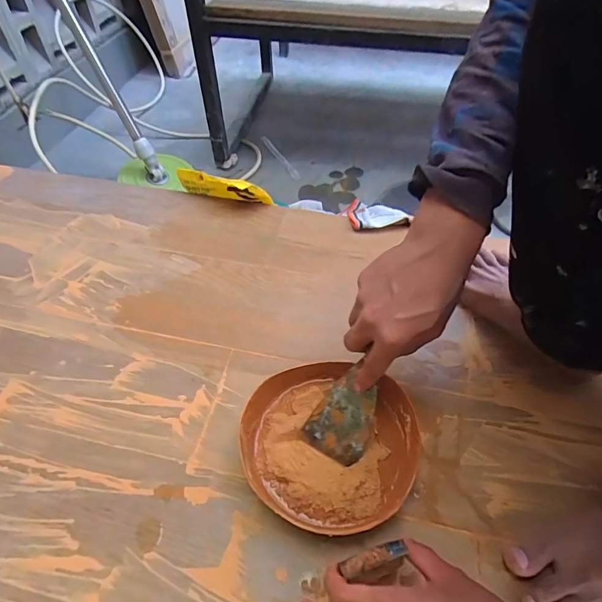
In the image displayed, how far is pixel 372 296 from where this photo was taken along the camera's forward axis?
0.356m

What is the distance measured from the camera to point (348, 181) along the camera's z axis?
945 mm

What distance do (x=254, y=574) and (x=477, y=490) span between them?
0.789ft

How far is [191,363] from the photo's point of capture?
1.714 feet

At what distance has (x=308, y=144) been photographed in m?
1.063

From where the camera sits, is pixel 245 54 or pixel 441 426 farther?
pixel 245 54

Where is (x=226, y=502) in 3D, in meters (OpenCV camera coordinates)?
(-0.077, 0.208, 0.422)

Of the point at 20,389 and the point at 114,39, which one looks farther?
the point at 114,39

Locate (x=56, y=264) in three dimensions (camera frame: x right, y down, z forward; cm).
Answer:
(-37.6, -5.7, 62.8)

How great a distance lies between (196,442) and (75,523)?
136mm

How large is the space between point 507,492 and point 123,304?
0.531 meters

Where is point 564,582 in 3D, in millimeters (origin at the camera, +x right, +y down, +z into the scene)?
(234, 250, 361)

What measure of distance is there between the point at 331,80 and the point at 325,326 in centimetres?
105.9

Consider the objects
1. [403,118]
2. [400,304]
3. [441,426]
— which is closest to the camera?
[400,304]

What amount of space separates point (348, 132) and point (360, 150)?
0.082m

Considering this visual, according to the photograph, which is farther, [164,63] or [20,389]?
[164,63]

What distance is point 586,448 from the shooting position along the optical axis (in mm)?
450

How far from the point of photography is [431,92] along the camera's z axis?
1.239 meters

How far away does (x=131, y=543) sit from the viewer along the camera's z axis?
39.9cm

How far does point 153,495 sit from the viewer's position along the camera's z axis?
1.396 ft

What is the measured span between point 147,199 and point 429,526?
656 millimetres

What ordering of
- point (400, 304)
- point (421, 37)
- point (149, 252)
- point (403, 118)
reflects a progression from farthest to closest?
point (403, 118) → point (421, 37) → point (149, 252) → point (400, 304)

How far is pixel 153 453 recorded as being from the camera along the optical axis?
17.85 inches
